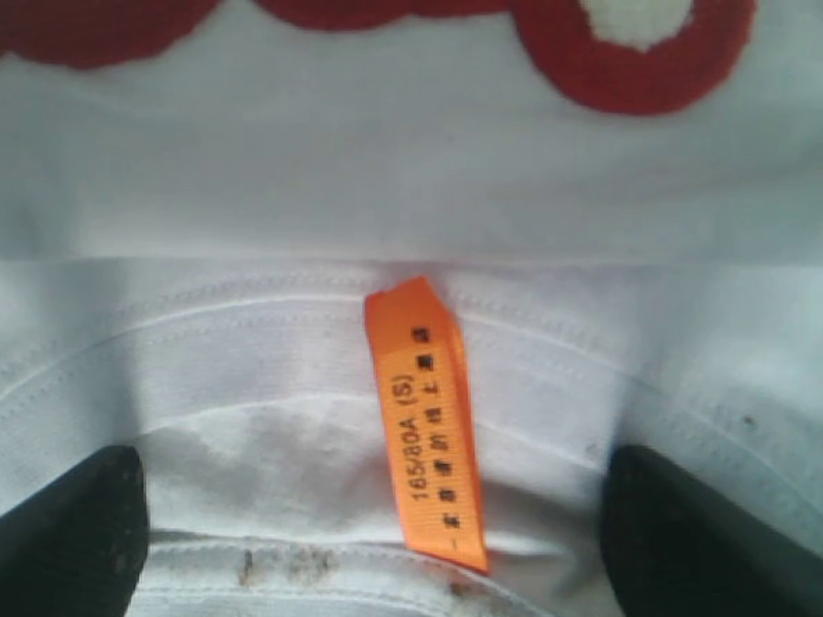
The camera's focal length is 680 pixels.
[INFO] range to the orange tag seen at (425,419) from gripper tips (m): 0.02
